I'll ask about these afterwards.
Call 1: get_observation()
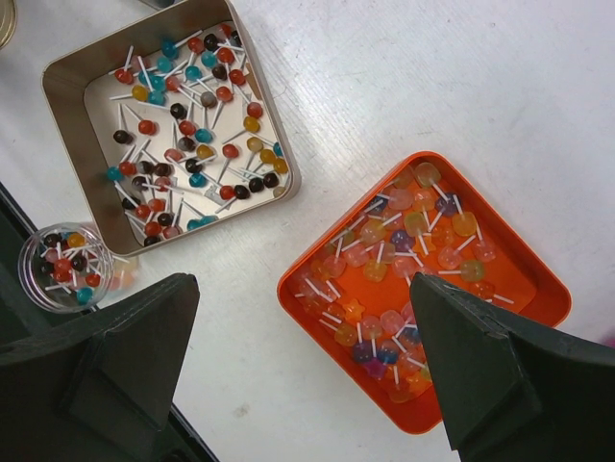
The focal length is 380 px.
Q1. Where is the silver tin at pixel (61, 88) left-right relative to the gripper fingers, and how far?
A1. 22.5 centimetres left

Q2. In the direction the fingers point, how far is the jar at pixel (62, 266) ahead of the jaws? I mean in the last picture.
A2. 12.2 centimetres

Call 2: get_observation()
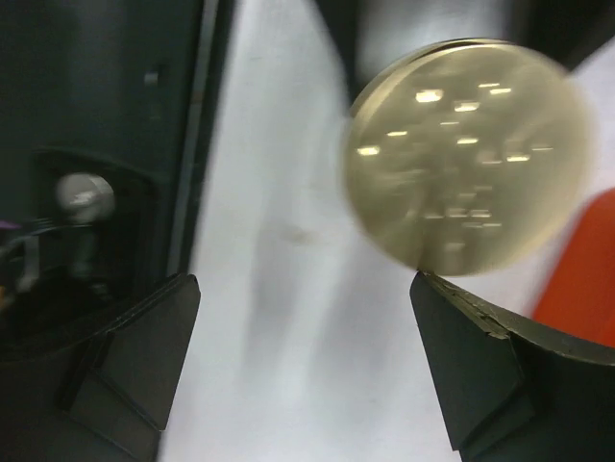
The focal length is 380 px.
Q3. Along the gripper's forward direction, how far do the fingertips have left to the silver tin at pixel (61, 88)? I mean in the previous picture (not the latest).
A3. 24.4 centimetres

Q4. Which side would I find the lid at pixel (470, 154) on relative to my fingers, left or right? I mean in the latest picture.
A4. right

